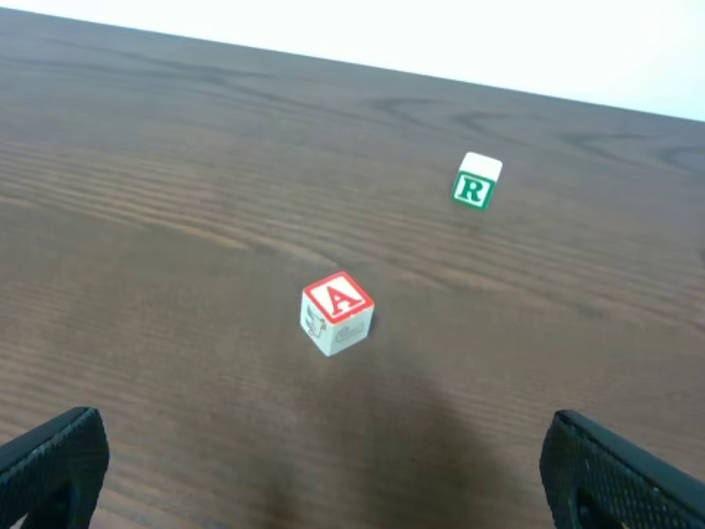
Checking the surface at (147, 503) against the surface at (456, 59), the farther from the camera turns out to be the surface at (456, 59).
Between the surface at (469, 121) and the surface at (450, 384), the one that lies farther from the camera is the surface at (469, 121).
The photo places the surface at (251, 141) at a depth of 427 millimeters.
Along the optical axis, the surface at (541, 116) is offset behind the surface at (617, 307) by 200 millimeters.
